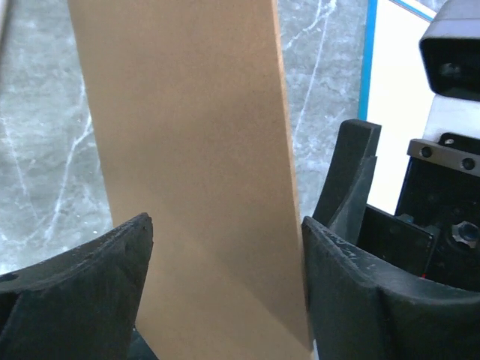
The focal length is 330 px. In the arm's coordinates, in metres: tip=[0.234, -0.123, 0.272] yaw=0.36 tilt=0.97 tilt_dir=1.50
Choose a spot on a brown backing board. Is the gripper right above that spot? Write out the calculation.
Brown backing board: at (214, 215)
Spot straight below the gripper: (212, 216)
Offset right in the picture: about 0.004 m
Offset up in the picture: about 0.000 m
Picture right, in the arm's axes = (cos(yaw), sin(yaw)) = (cos(0.36), sin(0.36)) = (0.936, 0.352)
Picture up, in the arm's axes = (-sin(yaw), cos(yaw)) = (-0.352, 0.936)
Move = offset right * picture right + offset up * picture up = 0.004 * (0.936, 0.352) + 0.000 * (-0.352, 0.936) = (0.004, 0.001) m
New position = tip + move = (0.234, -0.123) + (0.004, 0.001) = (0.238, -0.122) m
Length of the move = sqrt(0.004^2 + 0.001^2) = 0.004 m
Lined up (within 0.02 m)? 0.004 < 0.02, so yes
